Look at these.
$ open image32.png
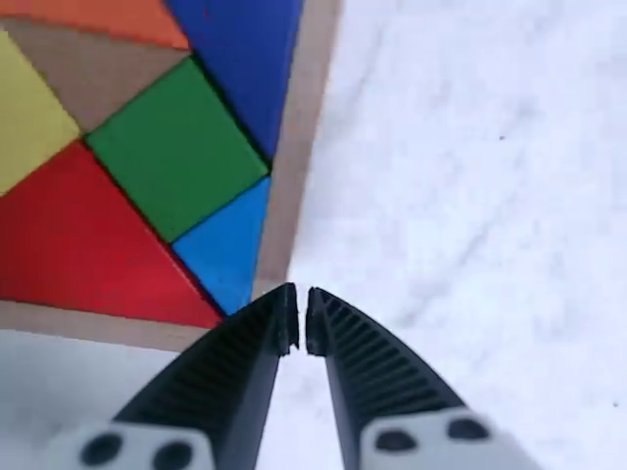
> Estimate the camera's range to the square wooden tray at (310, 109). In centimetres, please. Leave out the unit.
12.0
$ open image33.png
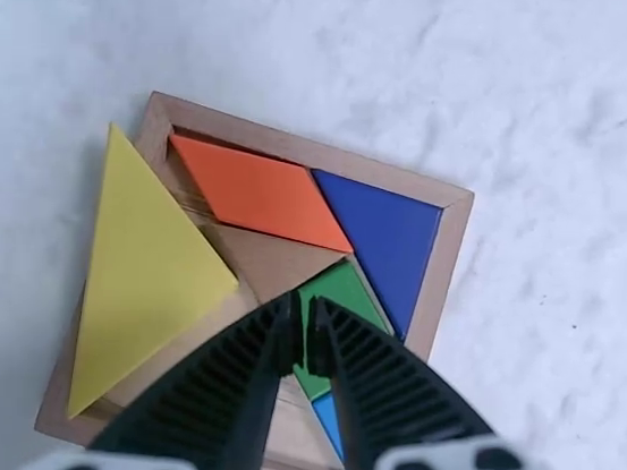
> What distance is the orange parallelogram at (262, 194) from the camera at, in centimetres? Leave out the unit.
18.3
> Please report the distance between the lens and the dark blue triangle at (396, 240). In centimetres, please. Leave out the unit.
18.5
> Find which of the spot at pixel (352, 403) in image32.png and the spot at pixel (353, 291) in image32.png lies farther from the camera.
spot at pixel (353, 291) in image32.png
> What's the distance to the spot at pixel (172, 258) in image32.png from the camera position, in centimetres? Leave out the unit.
13.3
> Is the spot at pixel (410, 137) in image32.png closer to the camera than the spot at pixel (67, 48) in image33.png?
Yep
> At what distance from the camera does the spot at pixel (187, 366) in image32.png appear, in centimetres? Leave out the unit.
9.6
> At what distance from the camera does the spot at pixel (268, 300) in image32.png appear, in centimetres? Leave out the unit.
12.1
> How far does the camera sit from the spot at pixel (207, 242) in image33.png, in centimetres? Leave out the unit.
17.9
